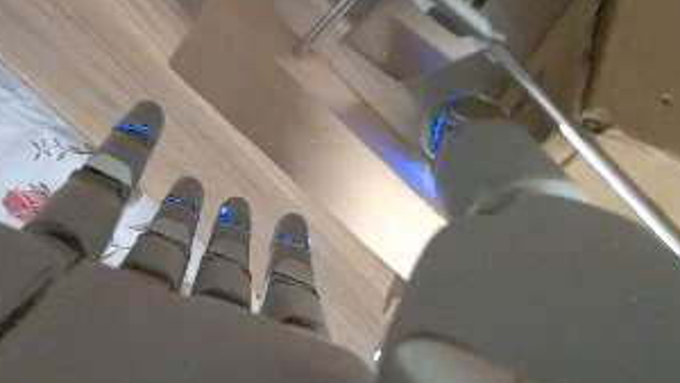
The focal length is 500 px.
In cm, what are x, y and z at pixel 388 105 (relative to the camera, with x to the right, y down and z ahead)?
(1.9, -3.5, 22.7)

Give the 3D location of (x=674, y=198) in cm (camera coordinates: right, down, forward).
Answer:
(6.8, 0.1, 12.1)

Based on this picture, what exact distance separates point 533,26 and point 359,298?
253mm

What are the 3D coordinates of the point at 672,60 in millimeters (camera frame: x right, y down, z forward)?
(69, -26, 123)

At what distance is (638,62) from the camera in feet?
0.40

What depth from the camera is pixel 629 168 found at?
120 millimetres

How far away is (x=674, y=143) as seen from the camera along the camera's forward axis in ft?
0.38

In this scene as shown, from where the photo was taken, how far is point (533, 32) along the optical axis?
182 mm

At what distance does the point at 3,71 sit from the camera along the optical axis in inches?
15.04

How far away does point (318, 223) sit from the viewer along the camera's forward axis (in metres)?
0.34

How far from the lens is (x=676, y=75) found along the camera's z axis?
0.12 m

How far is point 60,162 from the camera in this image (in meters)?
0.40

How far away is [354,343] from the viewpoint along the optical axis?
1.549ft
